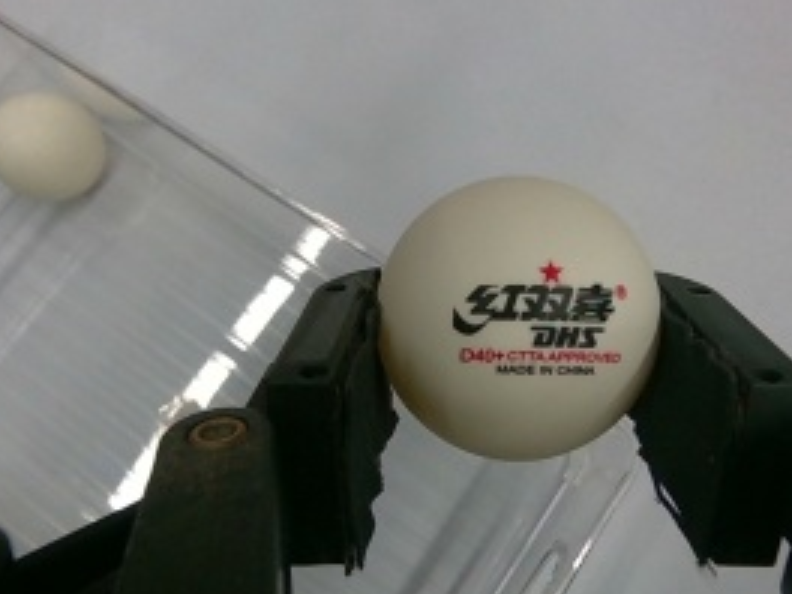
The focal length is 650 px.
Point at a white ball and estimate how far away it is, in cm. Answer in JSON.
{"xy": [40, 133], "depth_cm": 23.0}
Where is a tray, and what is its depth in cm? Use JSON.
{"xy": [31, 325], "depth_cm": 25.5}
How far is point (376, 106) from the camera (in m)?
0.27
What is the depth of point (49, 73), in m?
0.28
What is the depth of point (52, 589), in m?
0.06
